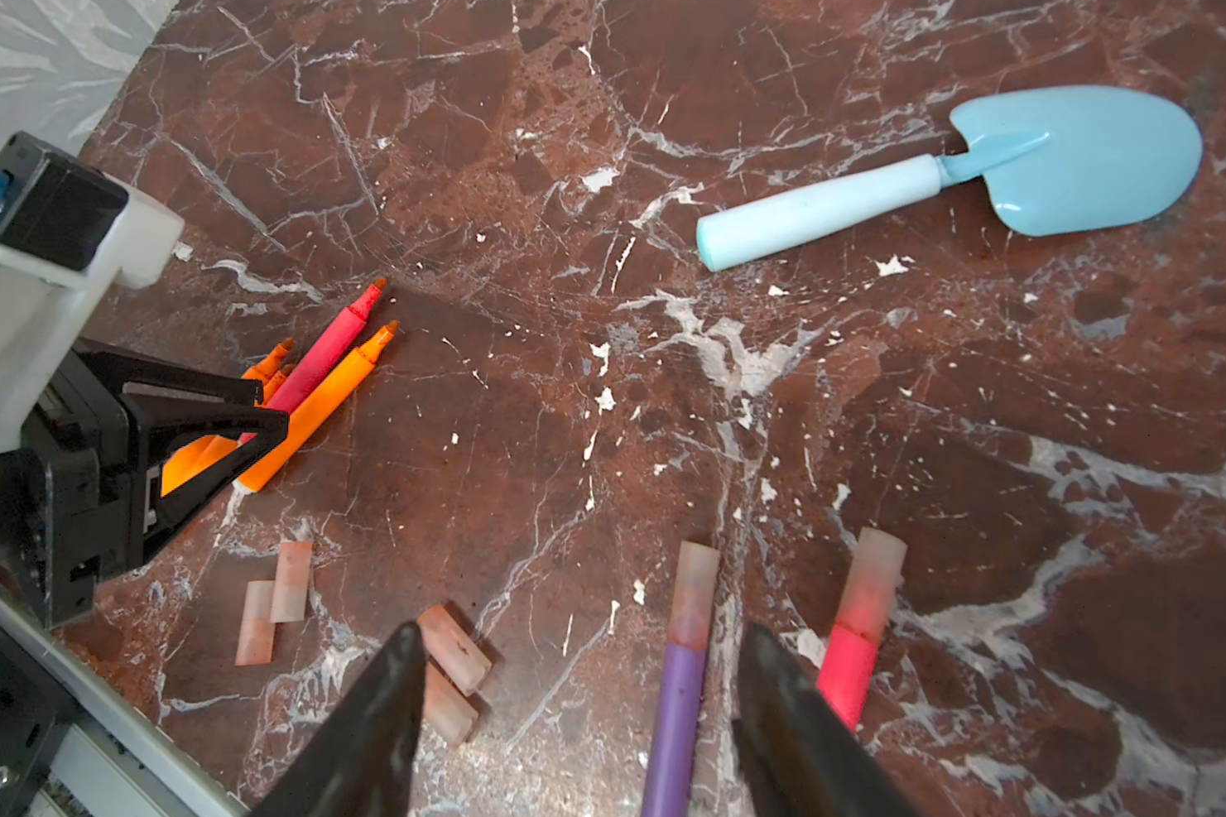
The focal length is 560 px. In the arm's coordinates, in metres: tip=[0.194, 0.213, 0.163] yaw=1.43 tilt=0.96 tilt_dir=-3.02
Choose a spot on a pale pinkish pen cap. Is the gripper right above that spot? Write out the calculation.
Pale pinkish pen cap: pixel (696, 558)
Spot straight below the gripper: (697, 627)
Error right in the picture ≈ 0.002 m
Error up in the picture ≈ 0.023 m
Picture right, in the arm's axes = (cos(yaw), sin(yaw)) = (cos(1.43), sin(1.43)) = (0.140, 0.990)
Picture up, in the arm's axes = (-sin(yaw), cos(yaw)) = (-0.990, 0.140)
Move = error right · picture right + error up · picture up = 0.002 · (0.140, 0.990) + 0.023 · (-0.990, 0.140) = (-0.022, 0.005) m
Target = tip + move = (0.194, 0.213) + (-0.022, 0.005) = (0.172, 0.218) m
Distance to move = √((-0.022)² + 0.005²) = 0.023 m
Lined up (within 0.02 m)? 0.023 ≥ 0.02, so no
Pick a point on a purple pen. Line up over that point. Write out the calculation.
Purple pen: pixel (669, 778)
Spot straight below the gripper: (697, 627)
Error right in the picture ≈ -0.015 m
Error up in the picture ≈ -0.046 m
Picture right, in the arm's axes = (cos(yaw), sin(yaw)) = (cos(1.43), sin(1.43)) = (0.140, 0.990)
Picture up, in the arm's axes = (-sin(yaw), cos(yaw)) = (-0.990, 0.140)
Move = error right · picture right + error up · picture up = -0.015 · (0.140, 0.990) + (-0.046) · (-0.990, 0.140) = (0.043, -0.021) m
Target = tip + move = (0.194, 0.213) + (0.043, -0.021) = (0.237, 0.192) m
Distance to move = √(0.043² + (-0.021)²) = 0.048 m
Lined up already (within 0.02 m)? 0.048 ≥ 0.02, so no
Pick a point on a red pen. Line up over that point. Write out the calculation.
Red pen: pixel (878, 550)
Spot straight below the gripper: (697, 627)
Error right in the picture ≈ 0.069 m
Error up in the picture ≈ 0.024 m
Picture right, in the arm's axes = (cos(yaw), sin(yaw)) = (cos(1.43), sin(1.43)) = (0.140, 0.990)
Picture up, in the arm's axes = (-sin(yaw), cos(yaw)) = (-0.990, 0.140)
Move = error right · picture right + error up · picture up = 0.069 · (0.140, 0.990) + 0.024 · (-0.990, 0.140) = (-0.014, 0.072) m
Target = tip + move = (0.194, 0.213) + (-0.014, 0.072) = (0.180, 0.285) m
Distance to move = √((-0.014)² + 0.072²) = 0.073 m
Lined up already (within 0.02 m)? 0.073 ≥ 0.02, so no
